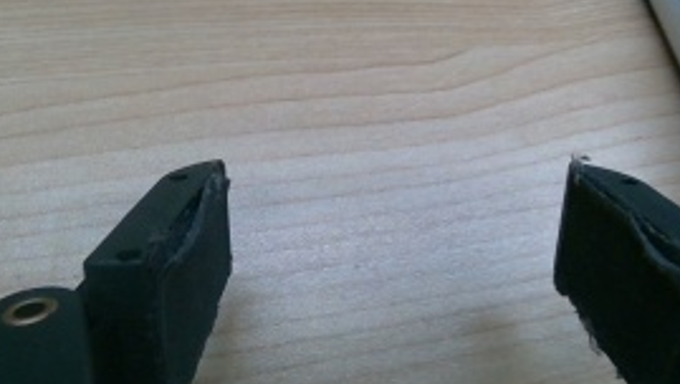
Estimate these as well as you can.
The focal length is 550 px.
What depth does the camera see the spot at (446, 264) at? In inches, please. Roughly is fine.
That's 5 inches.
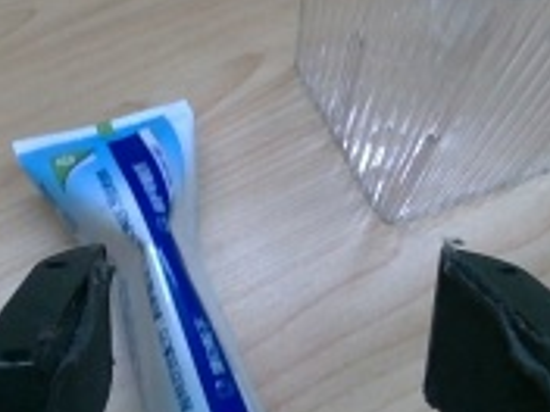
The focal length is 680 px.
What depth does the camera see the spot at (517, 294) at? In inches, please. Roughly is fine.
That's 4 inches.
